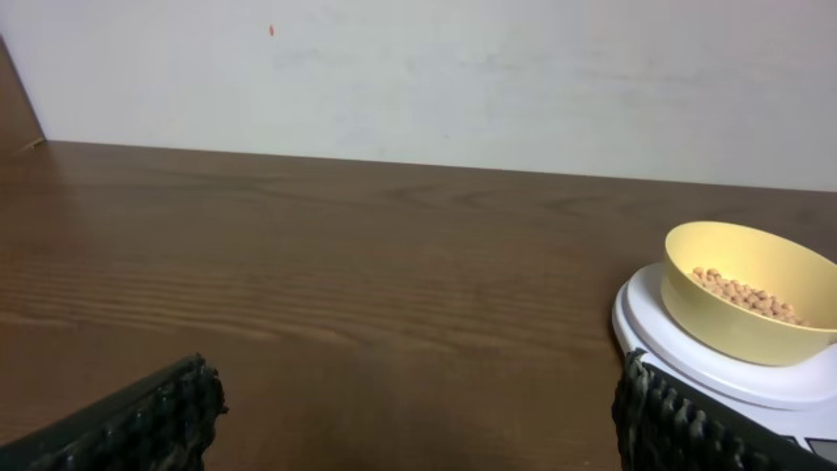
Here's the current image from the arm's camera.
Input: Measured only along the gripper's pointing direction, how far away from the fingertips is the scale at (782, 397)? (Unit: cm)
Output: 12 cm
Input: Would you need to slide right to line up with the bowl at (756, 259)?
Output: Yes
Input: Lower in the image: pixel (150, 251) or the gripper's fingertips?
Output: The gripper's fingertips
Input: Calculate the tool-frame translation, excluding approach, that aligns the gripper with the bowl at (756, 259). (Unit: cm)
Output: Right: 26 cm, then down: 9 cm
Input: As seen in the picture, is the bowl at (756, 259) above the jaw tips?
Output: Yes
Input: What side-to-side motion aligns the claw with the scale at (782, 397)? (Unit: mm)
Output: Right: 223 mm
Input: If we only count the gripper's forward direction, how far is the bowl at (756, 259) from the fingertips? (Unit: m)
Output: 0.21 m
